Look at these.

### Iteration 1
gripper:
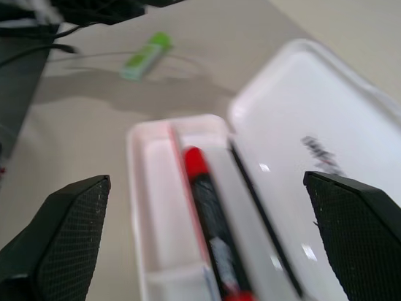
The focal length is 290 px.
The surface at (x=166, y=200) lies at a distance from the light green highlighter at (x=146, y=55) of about 21.6 cm.
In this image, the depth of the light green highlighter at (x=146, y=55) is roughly 36.4 cm.
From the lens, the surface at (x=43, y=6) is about 20.1 cm away.

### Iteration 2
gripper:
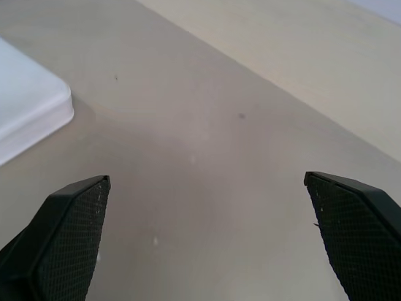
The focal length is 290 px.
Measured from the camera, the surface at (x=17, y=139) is 19.8 cm away.
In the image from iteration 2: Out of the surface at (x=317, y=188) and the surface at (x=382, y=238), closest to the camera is the surface at (x=382, y=238).
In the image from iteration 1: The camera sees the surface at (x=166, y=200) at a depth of 22.3 cm.
